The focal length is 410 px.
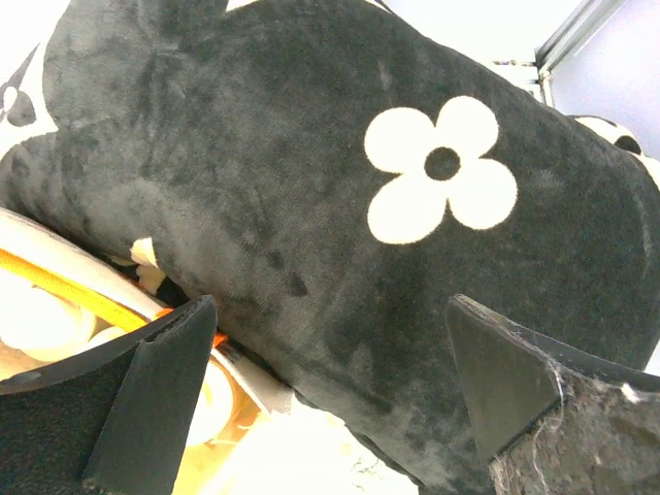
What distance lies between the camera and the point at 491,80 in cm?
29.9

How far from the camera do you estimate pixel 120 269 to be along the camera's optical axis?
15.59 inches

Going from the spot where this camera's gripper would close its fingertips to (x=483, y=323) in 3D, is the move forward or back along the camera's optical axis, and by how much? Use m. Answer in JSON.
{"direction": "back", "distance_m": 0.041}

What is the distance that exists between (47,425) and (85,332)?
0.318 m

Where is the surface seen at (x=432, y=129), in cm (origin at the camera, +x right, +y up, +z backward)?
(6.6, 8.2, -26.8)

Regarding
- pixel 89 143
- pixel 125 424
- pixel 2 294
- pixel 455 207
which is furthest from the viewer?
pixel 2 294

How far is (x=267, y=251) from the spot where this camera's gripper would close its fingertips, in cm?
13.5

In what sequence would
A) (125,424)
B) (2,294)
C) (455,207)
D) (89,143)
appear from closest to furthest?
(125,424) → (455,207) → (89,143) → (2,294)

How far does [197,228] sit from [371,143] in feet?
0.441

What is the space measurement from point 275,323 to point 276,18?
216 mm

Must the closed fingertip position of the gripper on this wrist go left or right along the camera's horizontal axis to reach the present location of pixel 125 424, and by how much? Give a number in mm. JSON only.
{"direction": "left", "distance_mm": 48}

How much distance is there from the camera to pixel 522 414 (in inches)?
3.26

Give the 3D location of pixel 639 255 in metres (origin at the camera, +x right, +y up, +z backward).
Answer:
(0.219, -0.002, -0.285)

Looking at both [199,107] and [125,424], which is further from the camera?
[199,107]

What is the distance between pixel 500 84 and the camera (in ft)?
0.985

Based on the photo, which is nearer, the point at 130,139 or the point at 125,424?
the point at 125,424

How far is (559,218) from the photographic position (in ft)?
0.882

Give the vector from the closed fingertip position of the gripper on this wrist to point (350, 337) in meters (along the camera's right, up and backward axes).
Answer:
(0.012, -0.041, -0.133)

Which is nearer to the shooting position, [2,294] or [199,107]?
[199,107]

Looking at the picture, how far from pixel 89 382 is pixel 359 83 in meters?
0.246

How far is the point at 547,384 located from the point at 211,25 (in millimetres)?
299

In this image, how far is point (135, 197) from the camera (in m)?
0.291

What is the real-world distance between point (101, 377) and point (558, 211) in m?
0.278

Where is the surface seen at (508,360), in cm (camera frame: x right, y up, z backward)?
(3.9, -2.4, -9.0)

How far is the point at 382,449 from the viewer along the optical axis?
1.170 feet

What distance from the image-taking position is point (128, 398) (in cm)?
9.5

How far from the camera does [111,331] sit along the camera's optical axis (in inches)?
13.80
